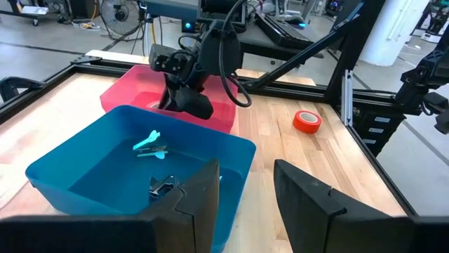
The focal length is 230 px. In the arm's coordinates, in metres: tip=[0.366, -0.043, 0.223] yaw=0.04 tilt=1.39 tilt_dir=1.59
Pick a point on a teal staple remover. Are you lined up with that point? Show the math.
Teal staple remover: pixel (149, 143)
Where the gripper would land if lowered vertically: below the image
Gap right in the image ≈ -0.122 m
Gap up in the image ≈ 0.244 m
Image right, in the arm's axes = (cos(yaw), sin(yaw)) = (cos(0.04), sin(0.04)) = (0.999, 0.040)
Image up, in the arm's axes = (-sin(yaw), cos(yaw)) = (-0.040, 0.999)
Move = gap right × image right + gap up × image up = -0.122 × (0.999, 0.040) + 0.244 × (-0.040, 0.999) = (-0.132, 0.239) m
New position = tip + move = (0.366, -0.043) + (-0.132, 0.239) = (0.234, 0.196) m
Length of the move = √((-0.132)² + 0.239²) = 0.273 m
Lined up (within 0.02 m)? 0.273 ≥ 0.02, so no
